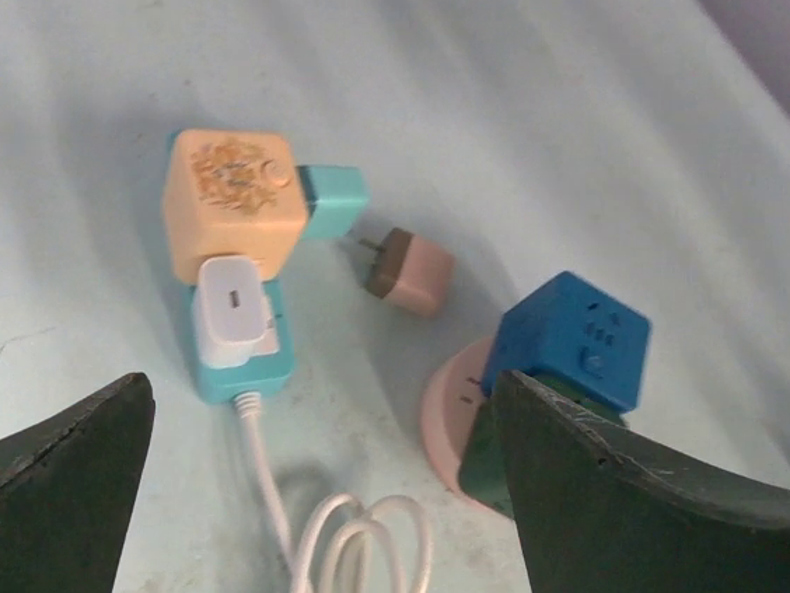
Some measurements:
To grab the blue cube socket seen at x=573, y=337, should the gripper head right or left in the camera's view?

right

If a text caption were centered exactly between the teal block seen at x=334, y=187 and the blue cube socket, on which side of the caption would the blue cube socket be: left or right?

right

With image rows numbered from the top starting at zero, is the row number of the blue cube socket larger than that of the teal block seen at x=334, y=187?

yes

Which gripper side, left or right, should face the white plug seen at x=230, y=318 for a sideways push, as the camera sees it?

left

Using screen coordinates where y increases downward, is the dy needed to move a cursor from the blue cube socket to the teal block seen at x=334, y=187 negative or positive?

negative

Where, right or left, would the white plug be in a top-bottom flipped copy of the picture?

left

